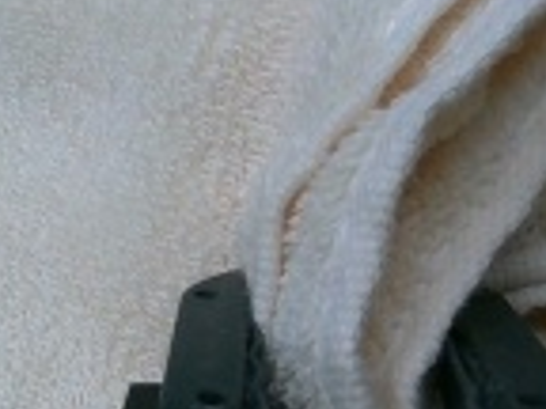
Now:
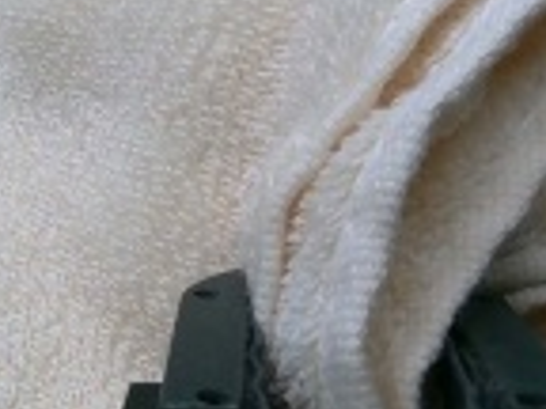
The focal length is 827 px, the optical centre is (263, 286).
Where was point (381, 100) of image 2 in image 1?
moved
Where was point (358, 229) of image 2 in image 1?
moved
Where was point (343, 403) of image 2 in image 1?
moved
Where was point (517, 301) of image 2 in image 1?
on the gripper
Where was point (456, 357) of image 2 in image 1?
on the gripper
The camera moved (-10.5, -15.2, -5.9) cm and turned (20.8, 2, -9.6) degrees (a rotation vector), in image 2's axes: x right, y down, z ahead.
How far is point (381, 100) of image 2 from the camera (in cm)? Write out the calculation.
Match in image 1: it moved, so can't triangulate
Estimated depth ≈ 8.0 cm
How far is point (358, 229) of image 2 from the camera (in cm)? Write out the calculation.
Match in image 1: it moved, so can't triangulate
Estimated depth ≈ 7.5 cm
